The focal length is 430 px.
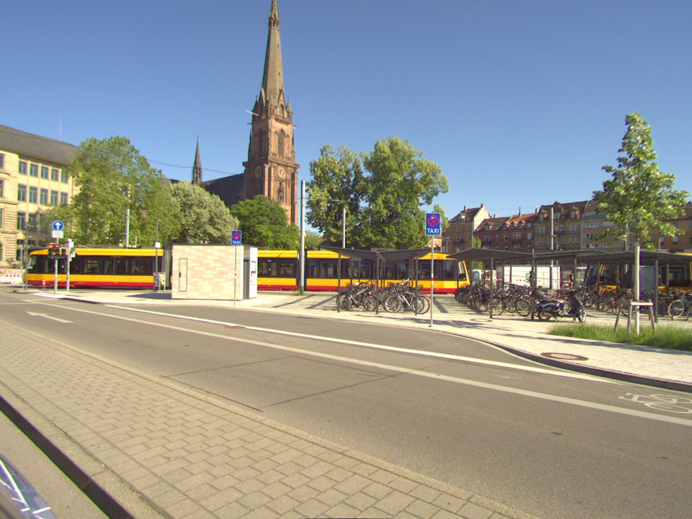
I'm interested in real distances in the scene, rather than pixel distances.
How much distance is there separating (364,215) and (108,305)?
137 ft

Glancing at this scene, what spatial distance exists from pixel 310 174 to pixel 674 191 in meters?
56.5

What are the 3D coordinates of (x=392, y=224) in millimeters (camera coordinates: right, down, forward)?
(7091, -5175, 65541)

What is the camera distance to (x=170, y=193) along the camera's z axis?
74482 millimetres

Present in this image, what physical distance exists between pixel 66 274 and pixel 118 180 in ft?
113

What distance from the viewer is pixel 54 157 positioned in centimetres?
7622

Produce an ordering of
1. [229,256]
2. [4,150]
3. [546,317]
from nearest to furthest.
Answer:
[546,317] < [229,256] < [4,150]

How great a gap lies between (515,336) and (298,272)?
23.7 m

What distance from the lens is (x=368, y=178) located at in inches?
2705

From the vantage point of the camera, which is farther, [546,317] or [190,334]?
[546,317]

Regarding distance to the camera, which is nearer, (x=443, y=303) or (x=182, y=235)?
(x=443, y=303)

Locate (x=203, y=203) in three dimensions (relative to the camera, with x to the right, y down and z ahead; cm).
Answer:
(-2380, -905, 7201)

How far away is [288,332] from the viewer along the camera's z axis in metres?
11.4

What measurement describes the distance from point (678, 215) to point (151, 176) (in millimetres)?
69835

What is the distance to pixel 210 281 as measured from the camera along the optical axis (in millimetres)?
22255

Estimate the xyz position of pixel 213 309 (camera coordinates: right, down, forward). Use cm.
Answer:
(-541, 200, 1760)

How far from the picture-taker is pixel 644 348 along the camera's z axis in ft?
30.1

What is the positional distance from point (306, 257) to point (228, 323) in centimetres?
2016

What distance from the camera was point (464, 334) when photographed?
10752 millimetres

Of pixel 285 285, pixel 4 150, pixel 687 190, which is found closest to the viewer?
pixel 687 190

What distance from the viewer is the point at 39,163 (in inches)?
2829

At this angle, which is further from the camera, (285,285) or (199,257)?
(285,285)

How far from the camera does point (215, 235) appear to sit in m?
72.0
